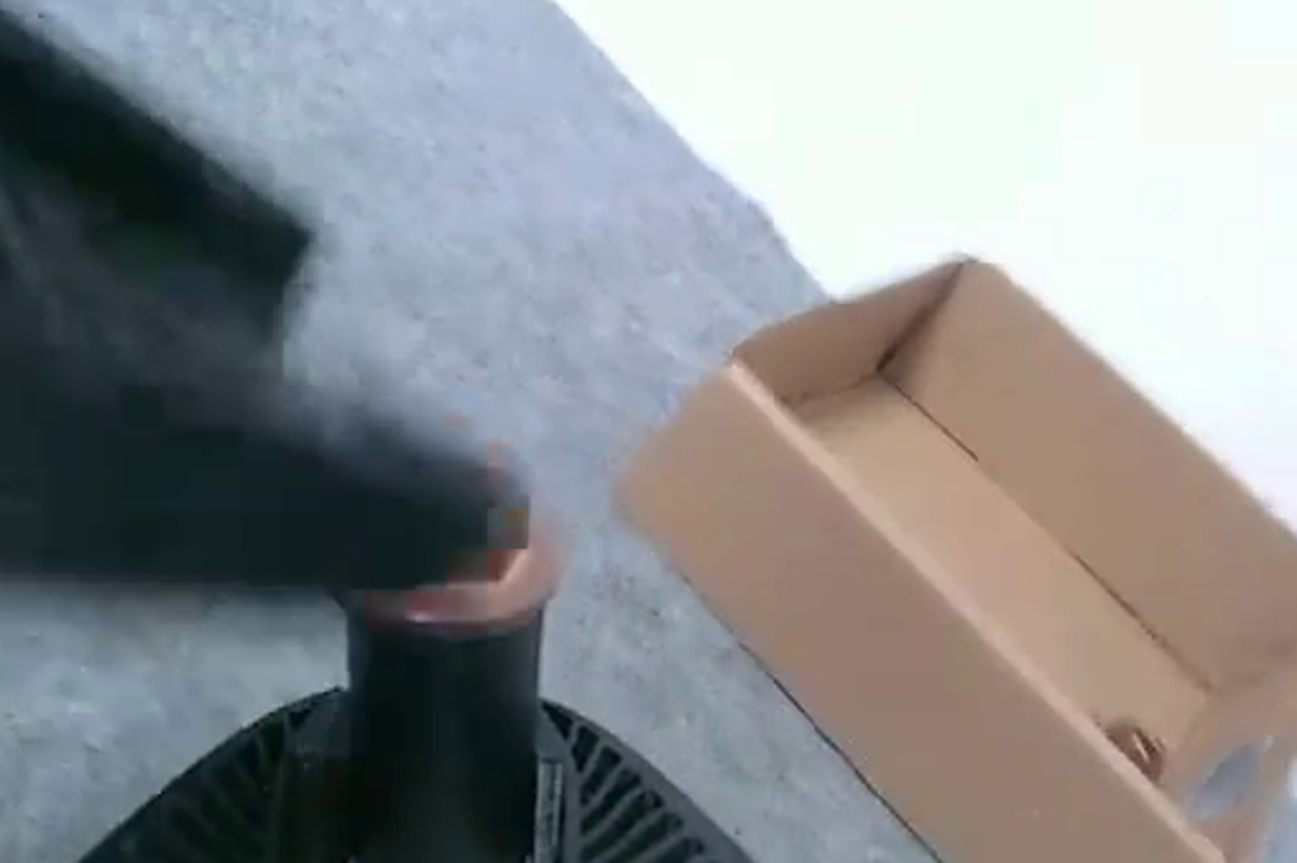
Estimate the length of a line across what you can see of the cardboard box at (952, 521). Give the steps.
Physical size: about 19.9 cm
Opposite edges: (771, 328), (1257, 848)
Apparent size = sqrt((1257 - 771)^2 + (848 - 328)^2) = 712 px
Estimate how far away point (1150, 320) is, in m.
0.450
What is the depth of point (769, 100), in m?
0.532
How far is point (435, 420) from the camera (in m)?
0.366
